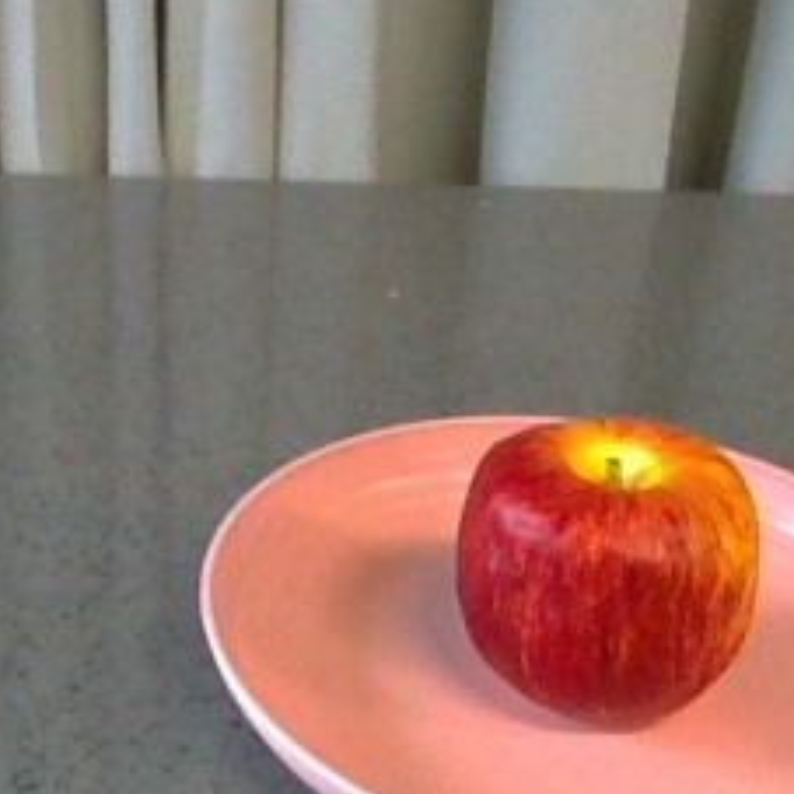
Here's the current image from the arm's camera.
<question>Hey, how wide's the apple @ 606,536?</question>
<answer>6.7 centimetres</answer>
